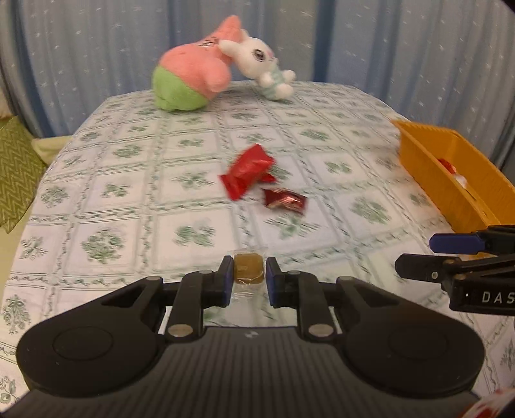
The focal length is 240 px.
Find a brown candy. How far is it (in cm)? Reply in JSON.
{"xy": [276, 198], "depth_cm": 25.3}
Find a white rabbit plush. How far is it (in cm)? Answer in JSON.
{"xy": [254, 58], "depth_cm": 42.0}
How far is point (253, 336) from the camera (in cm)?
5.9
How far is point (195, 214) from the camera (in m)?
0.250
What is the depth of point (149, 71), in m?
0.710
